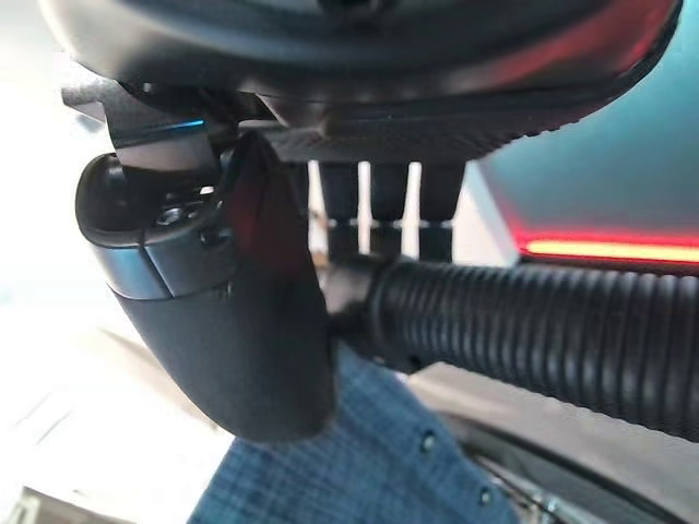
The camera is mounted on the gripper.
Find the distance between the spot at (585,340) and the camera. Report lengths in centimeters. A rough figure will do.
about 6cm
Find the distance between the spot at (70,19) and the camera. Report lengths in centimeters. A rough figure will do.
about 4cm
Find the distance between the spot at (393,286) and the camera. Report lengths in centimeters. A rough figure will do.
about 9cm
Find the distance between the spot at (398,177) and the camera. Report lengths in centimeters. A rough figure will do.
about 13cm
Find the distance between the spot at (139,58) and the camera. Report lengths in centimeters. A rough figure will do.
about 5cm
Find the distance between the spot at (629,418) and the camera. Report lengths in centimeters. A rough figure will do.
about 6cm
